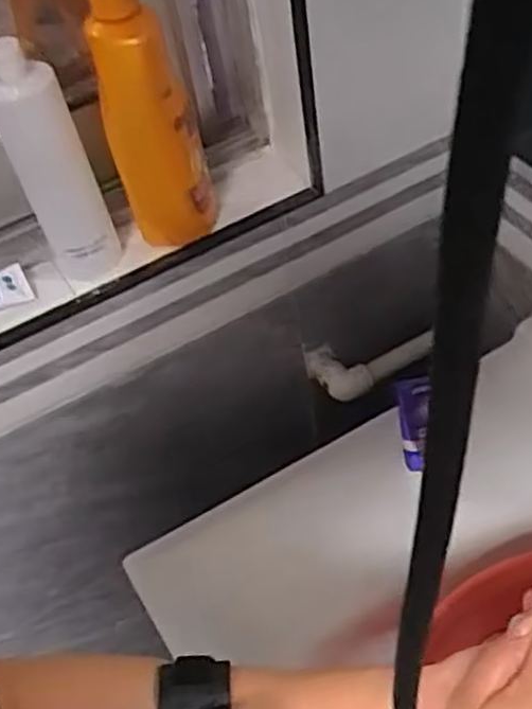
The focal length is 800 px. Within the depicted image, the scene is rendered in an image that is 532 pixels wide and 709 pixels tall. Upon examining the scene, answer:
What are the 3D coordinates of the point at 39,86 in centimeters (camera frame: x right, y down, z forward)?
(-18.2, -21.4, 69.5)

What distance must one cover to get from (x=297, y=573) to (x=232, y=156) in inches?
18.98

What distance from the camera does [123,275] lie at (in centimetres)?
80.0

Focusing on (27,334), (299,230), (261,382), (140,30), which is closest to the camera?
(140,30)

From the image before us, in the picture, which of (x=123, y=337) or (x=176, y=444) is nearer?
(x=123, y=337)

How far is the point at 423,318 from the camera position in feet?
3.269

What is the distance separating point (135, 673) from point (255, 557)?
35.5cm

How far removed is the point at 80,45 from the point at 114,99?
0.253 metres

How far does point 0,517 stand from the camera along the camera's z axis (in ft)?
2.927

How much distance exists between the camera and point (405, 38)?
89.0cm

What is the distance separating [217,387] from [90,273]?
221 mm

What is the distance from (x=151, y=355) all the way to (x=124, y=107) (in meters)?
0.241

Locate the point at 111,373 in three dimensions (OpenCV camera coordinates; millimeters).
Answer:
(-156, 21, 833)

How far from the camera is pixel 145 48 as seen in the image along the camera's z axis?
699mm

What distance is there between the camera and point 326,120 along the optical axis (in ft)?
3.237

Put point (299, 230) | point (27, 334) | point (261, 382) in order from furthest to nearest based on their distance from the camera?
point (261, 382), point (299, 230), point (27, 334)

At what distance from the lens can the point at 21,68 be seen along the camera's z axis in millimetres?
699

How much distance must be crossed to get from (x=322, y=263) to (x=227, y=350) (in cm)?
14.6

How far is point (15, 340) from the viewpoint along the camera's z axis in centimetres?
76.6

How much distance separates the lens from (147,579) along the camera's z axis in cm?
75.3

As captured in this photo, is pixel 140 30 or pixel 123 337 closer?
pixel 140 30

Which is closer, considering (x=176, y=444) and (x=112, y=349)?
(x=112, y=349)

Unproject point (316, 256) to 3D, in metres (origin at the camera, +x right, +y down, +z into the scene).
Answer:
(0.057, -0.107, 0.908)
